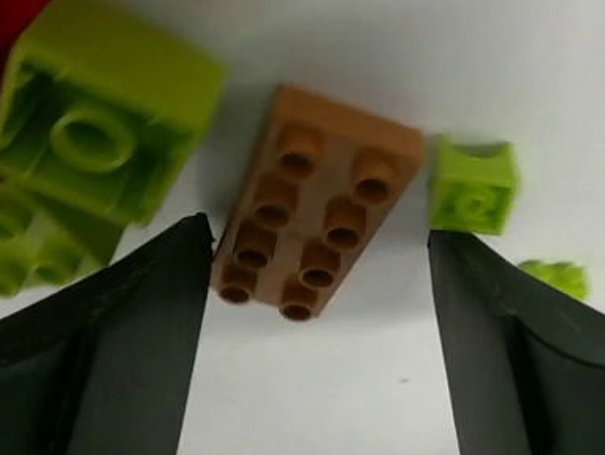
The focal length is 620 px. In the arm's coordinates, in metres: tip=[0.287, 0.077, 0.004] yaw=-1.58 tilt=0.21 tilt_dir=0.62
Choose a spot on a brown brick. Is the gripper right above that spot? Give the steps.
Brown brick: at (317, 224)
Where the gripper would land: (318, 231)
Offset right in the image: about 0.002 m
Offset up in the image: about 0.012 m
Image right, in the arm's axes = (cos(yaw), sin(yaw)) = (cos(-1.58), sin(-1.58)) = (-0.009, -1.000)
Image up, in the arm's axes = (-sin(yaw), cos(yaw)) = (1.000, -0.009)
Move = offset right * image right + offset up * image up = 0.002 * (-0.009, -1.000) + 0.012 * (1.000, -0.009) = (0.012, -0.002) m
Target = tip + move = (0.287, 0.077) + (0.012, -0.002) = (0.299, 0.075) m
Distance to move = sqrt(0.012^2 + (-0.002)^2) = 0.012 m
Lined up (within 0.02 m)? 0.012 < 0.02, so yes
